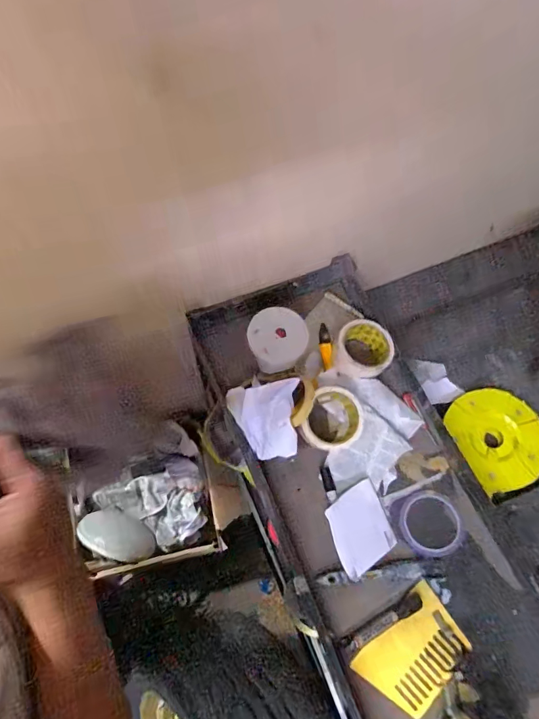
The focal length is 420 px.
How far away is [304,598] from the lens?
2.517 ft

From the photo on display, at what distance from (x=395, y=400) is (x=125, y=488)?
2.442ft

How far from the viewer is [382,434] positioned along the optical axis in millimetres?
670

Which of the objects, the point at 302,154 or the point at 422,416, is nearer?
the point at 302,154

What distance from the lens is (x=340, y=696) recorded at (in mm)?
665

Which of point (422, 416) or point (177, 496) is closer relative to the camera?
point (422, 416)

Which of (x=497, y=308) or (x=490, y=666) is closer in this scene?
(x=490, y=666)

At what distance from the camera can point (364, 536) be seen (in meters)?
0.611

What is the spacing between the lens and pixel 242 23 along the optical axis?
17.31 inches

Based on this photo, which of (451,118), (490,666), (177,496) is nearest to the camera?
(490,666)

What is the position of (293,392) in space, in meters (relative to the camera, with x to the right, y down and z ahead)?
(0.036, 0.053, 0.642)

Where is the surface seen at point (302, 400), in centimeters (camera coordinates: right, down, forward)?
(5.0, 6.5, 63.8)

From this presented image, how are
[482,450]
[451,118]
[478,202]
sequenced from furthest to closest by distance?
[478,202] > [482,450] > [451,118]

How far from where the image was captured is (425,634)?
56.2 cm

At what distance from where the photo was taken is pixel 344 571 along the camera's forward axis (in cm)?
58.1

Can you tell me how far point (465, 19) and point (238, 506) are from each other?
0.965m

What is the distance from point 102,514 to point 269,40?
3.350ft

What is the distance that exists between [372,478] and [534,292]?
0.526 meters

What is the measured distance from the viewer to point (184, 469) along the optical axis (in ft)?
3.508

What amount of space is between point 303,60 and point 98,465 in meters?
0.956

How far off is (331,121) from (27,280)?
453mm

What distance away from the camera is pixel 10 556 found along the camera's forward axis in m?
0.308

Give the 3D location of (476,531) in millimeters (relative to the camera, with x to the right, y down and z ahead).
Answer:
(311, 261, 626)
